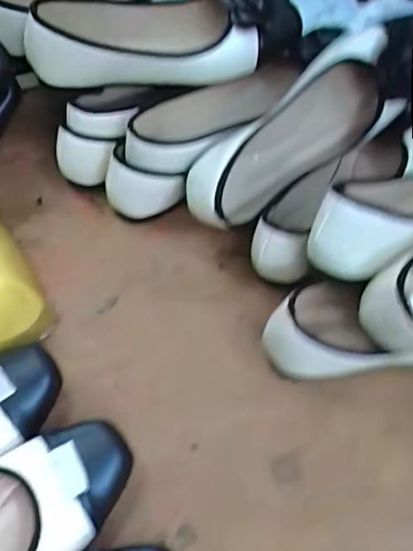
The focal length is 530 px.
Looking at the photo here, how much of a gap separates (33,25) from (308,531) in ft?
1.42

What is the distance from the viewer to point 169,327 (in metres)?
0.44

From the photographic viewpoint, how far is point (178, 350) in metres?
0.43

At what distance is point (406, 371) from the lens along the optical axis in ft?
1.34

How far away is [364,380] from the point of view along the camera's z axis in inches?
16.02

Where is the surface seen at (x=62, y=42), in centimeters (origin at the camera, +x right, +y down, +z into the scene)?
(-11.7, -18.9, 44.1)

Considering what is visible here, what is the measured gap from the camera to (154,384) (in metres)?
0.41

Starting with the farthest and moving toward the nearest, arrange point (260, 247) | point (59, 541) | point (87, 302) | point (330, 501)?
1. point (87, 302)
2. point (260, 247)
3. point (330, 501)
4. point (59, 541)

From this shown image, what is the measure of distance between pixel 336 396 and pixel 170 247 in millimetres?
195

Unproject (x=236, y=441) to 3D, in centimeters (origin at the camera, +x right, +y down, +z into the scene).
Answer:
(2.2, 12.3, 38.7)

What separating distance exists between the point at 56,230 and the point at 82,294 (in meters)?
0.08

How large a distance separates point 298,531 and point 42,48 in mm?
423

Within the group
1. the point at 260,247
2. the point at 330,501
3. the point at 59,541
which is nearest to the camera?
the point at 59,541

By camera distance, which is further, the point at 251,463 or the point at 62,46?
the point at 62,46

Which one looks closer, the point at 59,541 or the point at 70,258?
the point at 59,541

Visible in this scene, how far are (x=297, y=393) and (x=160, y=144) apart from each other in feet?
0.76

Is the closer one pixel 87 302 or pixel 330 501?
pixel 330 501

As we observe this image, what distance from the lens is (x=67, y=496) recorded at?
339 mm

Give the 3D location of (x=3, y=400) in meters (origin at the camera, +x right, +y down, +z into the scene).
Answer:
(-0.144, 0.089, 0.374)

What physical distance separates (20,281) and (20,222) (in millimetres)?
125

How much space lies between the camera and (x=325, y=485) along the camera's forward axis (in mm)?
371

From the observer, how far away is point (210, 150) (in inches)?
17.61

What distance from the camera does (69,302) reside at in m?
0.47
